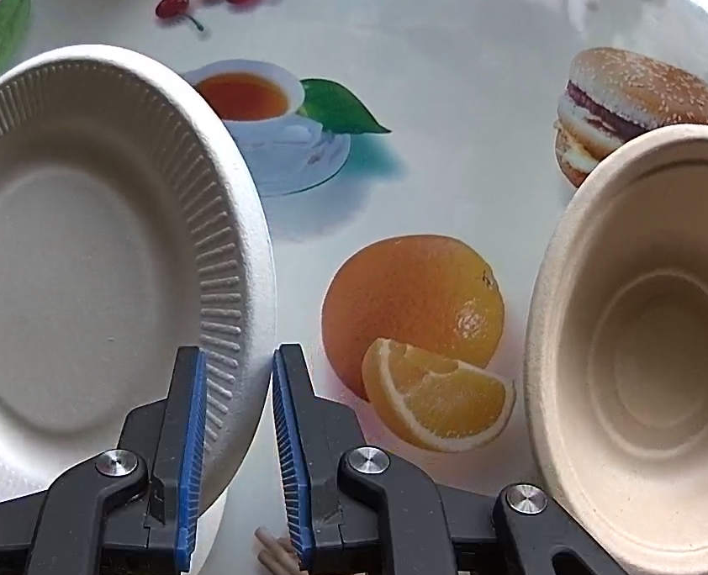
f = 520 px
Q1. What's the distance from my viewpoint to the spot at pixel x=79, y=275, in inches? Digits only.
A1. 5.7

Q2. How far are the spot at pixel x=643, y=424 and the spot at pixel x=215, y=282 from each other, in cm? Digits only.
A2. 15.3

